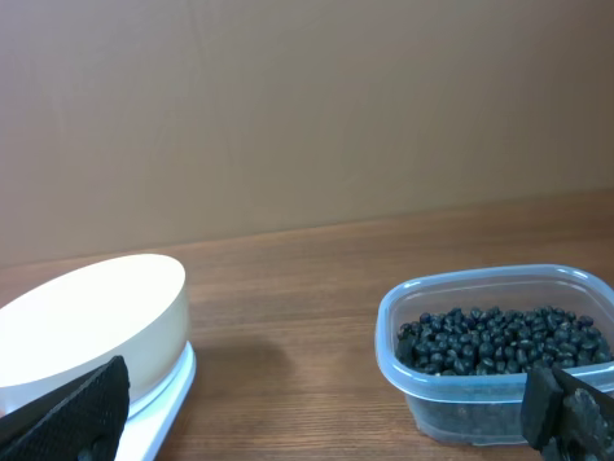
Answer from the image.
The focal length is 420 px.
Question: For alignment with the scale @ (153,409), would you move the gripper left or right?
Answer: left

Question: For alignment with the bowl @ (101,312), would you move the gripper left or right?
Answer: left

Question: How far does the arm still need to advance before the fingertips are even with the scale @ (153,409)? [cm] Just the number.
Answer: 16.6

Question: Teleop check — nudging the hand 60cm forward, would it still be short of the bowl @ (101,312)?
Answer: no

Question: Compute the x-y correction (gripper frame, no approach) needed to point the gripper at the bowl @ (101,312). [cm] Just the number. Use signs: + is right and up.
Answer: [-22.6, -16.9]

